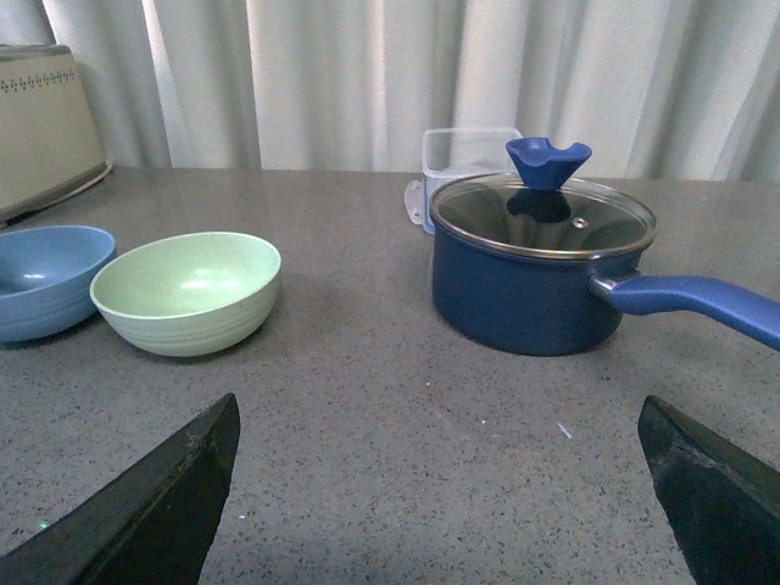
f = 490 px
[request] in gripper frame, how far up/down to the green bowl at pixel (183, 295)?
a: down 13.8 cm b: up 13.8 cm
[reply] a
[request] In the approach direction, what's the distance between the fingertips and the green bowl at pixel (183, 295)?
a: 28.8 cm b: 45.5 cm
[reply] a
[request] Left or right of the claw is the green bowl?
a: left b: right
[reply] a
